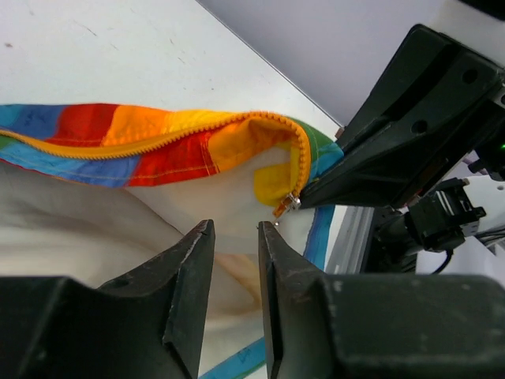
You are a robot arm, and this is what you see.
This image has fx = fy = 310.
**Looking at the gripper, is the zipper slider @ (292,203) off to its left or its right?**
Right

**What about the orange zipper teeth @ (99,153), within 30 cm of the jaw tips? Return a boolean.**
True

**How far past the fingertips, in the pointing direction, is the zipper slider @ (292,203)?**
0.031 m

